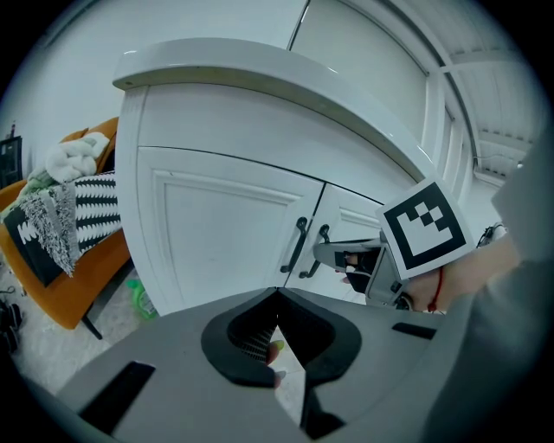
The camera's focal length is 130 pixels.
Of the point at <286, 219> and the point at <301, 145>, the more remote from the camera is the point at <286, 219>.
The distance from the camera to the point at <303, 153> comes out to 16.9 cm.
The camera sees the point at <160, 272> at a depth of 20.9 cm.
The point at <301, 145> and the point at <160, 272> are 34.7 cm apart.
